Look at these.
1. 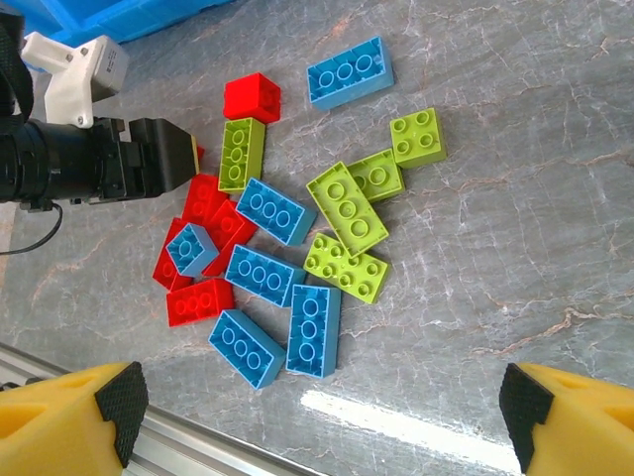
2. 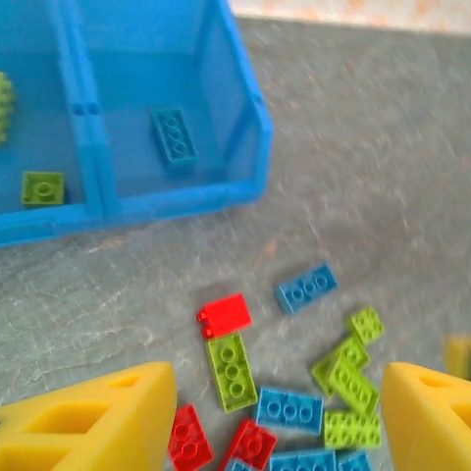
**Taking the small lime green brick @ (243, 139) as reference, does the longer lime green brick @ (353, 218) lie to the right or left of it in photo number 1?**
right

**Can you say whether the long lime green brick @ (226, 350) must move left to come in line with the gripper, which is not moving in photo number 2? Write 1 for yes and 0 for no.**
0

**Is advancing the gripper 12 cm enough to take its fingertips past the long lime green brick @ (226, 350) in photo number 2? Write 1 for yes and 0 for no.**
0

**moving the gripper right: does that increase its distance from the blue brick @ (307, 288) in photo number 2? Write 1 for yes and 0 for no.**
0

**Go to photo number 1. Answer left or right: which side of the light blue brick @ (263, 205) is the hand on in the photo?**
right

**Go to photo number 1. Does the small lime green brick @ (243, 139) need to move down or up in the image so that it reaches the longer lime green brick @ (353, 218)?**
down

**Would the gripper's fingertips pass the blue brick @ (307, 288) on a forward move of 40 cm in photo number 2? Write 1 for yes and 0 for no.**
1

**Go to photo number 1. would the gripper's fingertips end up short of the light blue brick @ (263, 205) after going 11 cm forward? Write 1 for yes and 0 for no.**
1

